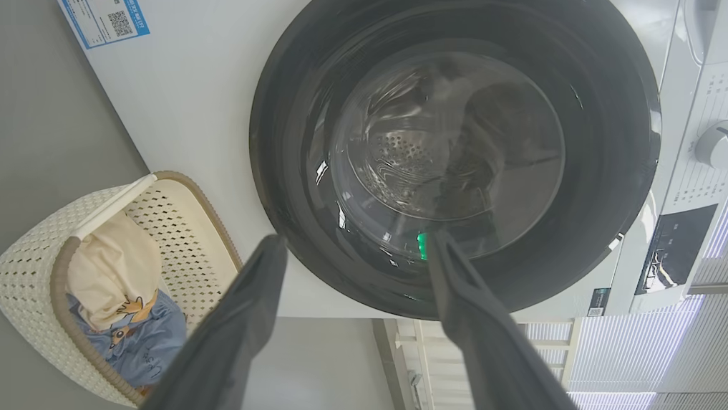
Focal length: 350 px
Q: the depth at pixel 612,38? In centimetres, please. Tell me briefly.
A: Approximately 31.2 centimetres.
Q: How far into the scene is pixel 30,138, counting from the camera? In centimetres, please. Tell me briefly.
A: Depth: 38.7 centimetres.
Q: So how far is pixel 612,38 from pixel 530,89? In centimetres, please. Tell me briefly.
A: Roughly 8.6 centimetres in a straight line.
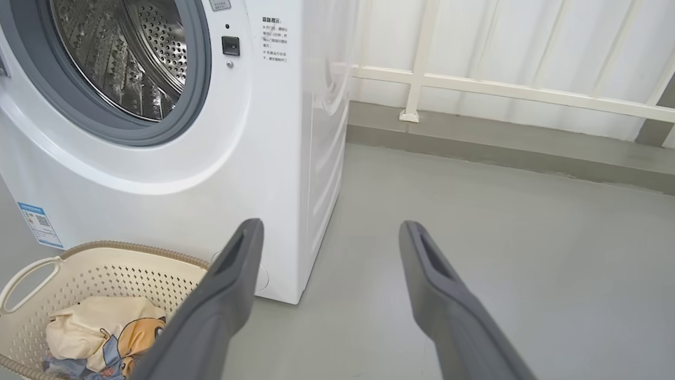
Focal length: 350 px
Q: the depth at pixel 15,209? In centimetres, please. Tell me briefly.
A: Approximately 78.5 centimetres.
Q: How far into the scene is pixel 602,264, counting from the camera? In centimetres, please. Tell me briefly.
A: Depth: 80.2 centimetres.
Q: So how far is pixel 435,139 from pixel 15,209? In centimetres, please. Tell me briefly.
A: Roughly 119.0 centimetres in a straight line.
